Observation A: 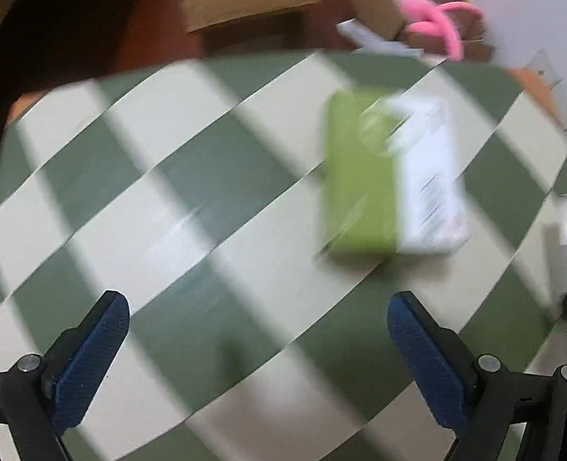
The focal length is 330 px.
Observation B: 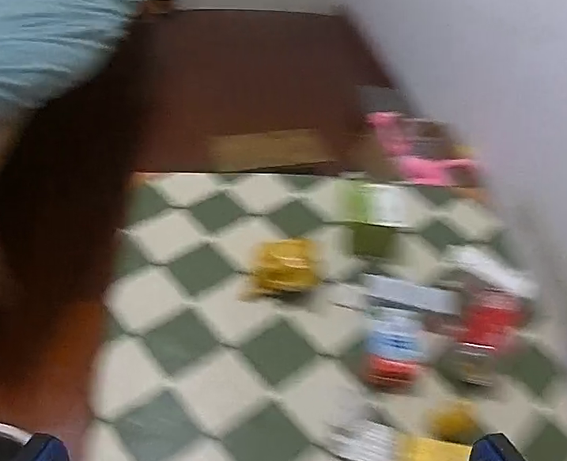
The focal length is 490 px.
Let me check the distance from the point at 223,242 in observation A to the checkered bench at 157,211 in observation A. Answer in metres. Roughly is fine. 0.05 m or so.
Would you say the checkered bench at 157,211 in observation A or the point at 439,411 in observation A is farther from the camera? It's the checkered bench at 157,211 in observation A.
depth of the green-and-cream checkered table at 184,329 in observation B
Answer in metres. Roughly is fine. It's 0.52 m away.
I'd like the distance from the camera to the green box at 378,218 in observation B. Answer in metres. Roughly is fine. 0.59 m.
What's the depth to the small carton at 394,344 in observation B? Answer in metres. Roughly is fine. Around 0.49 m.
